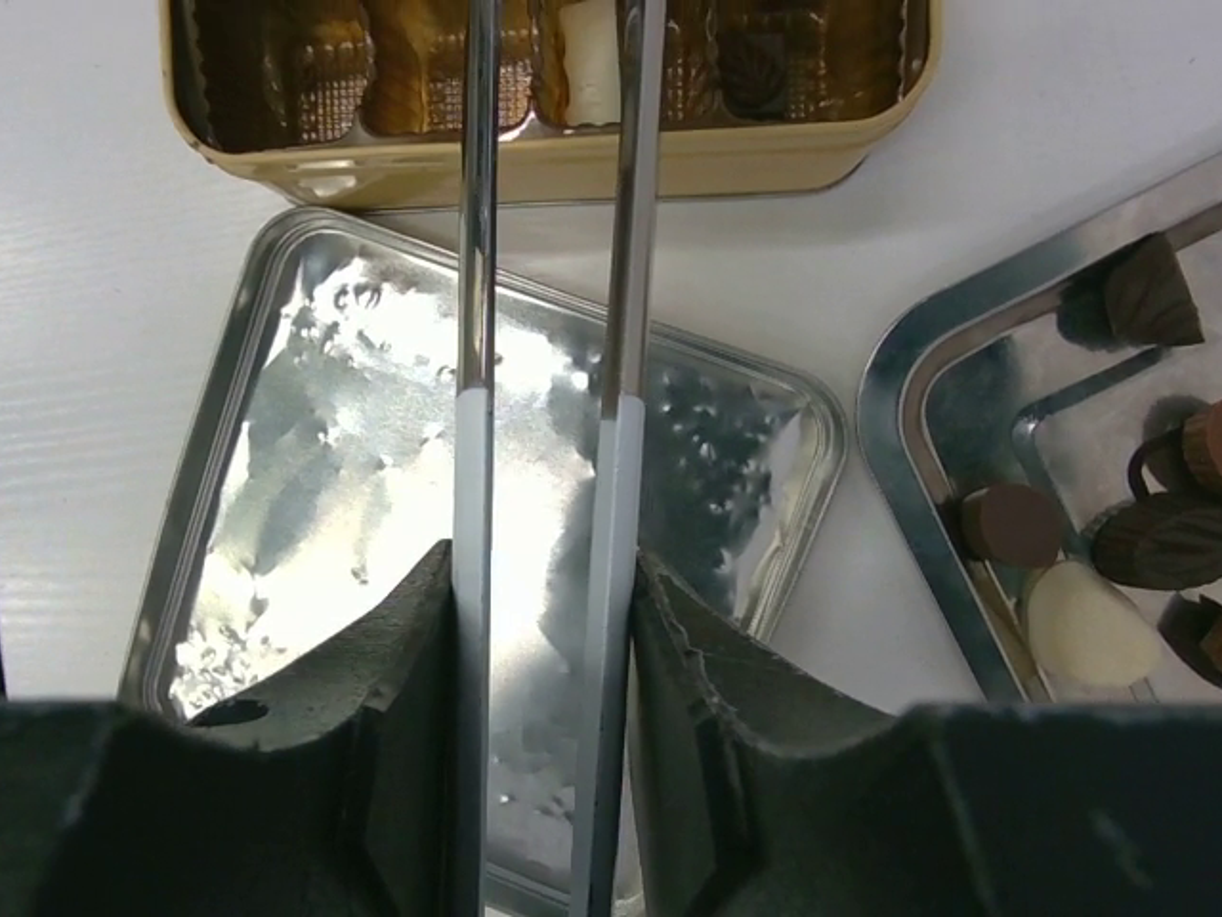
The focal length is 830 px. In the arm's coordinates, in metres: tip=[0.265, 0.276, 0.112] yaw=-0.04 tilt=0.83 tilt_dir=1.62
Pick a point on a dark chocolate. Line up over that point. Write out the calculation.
Dark chocolate: pixel (1154, 316)
Spot straight below the gripper: (577, 496)
Error right in the image ≈ 0.151 m
Error up in the image ≈ 0.051 m
Image right, in the arm's axes = (cos(yaw), sin(yaw)) = (cos(-0.04), sin(-0.04)) = (0.999, -0.040)
Image up, in the arm's axes = (-sin(yaw), cos(yaw)) = (0.040, 0.999)
Move = error right · image right + error up · image up = 0.151 · (0.999, -0.040) + 0.051 · (0.040, 0.999) = (0.153, 0.045) m
Goal = tip + move = (0.265, 0.276) + (0.153, 0.045) = (0.418, 0.321) m
Distance to move = √(0.153² + 0.045²) = 0.159 m
Lined up before the move (within 0.02 m)? 0.159 ≥ 0.02, so no
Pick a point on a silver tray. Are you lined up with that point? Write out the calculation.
Silver tray: pixel (1009, 396)
Spot straight below the gripper: (577, 496)
Error right in the image ≈ 0.124 m
Error up in the image ≈ 0.030 m
Image right, in the arm's axes = (cos(yaw), sin(yaw)) = (cos(-0.04), sin(-0.04)) = (0.999, -0.040)
Image up, in the arm's axes = (-sin(yaw), cos(yaw)) = (0.040, 0.999)
Move = error right · image right + error up · image up = 0.124 · (0.999, -0.040) + 0.030 · (0.040, 0.999) = (0.125, 0.025) m
Goal = tip + move = (0.265, 0.276) + (0.125, 0.025) = (0.390, 0.301) m
Distance to move = √(0.125² + 0.025²) = 0.127 m
Lined up (within 0.02 m)? 0.127 ≥ 0.02, so no
